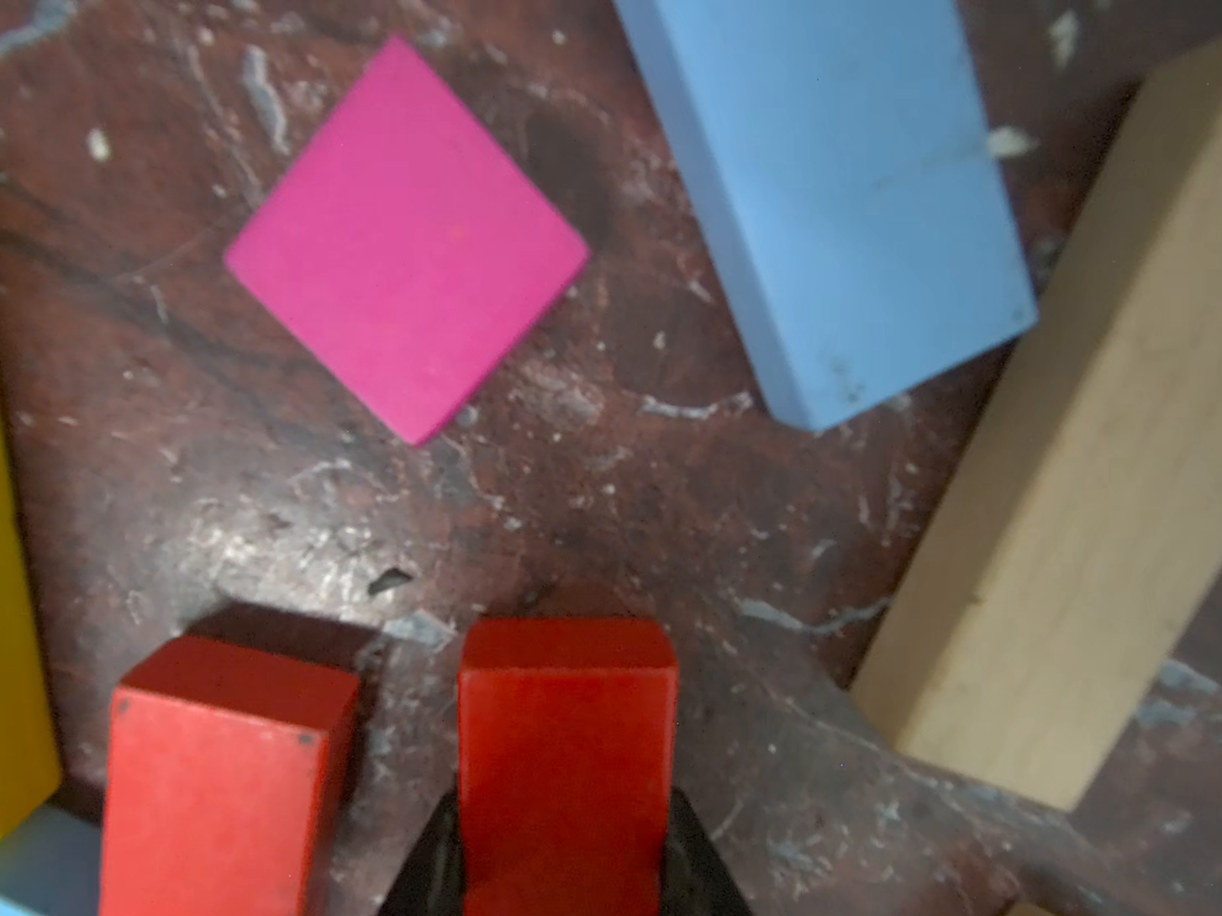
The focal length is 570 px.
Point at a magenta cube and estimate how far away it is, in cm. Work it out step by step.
Pixel: (407, 241)
Edge pixels: (306, 346), (500, 146)
Span in pixels = √((500 − 306)² + (346 − 146)²) = 279 px
Real span ≈ 3.0 cm
Depth = focal length × real span ÷ span in pixels = 570 × 3.0 ÷ 279 = 6.1 cm
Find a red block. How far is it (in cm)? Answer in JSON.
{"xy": [563, 750], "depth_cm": 7.7}
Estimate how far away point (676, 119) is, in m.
0.068
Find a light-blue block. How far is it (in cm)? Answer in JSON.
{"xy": [839, 192], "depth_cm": 6.3}
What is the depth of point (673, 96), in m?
0.066
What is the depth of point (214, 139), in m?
0.074
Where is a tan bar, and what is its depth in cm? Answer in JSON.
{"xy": [1126, 418], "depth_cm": 6.9}
